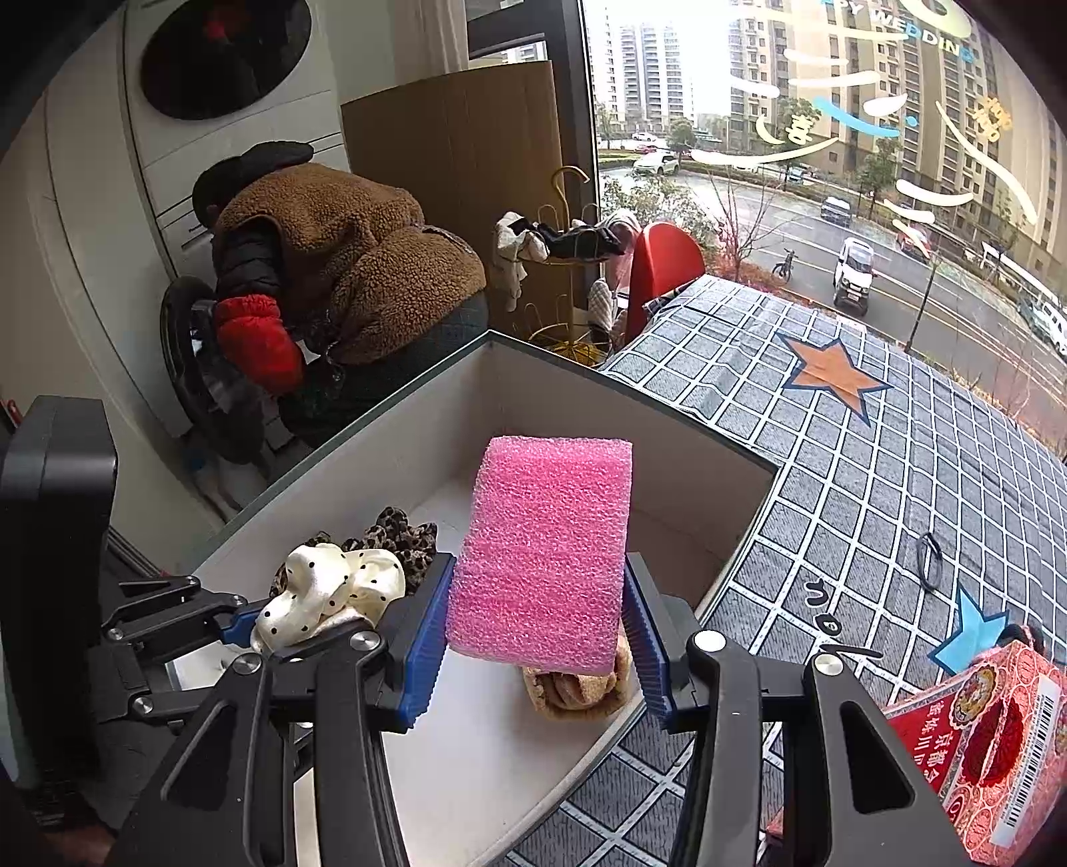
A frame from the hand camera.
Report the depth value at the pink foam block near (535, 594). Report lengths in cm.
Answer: 10.1 cm.
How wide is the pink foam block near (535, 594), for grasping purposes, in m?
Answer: 0.044 m.
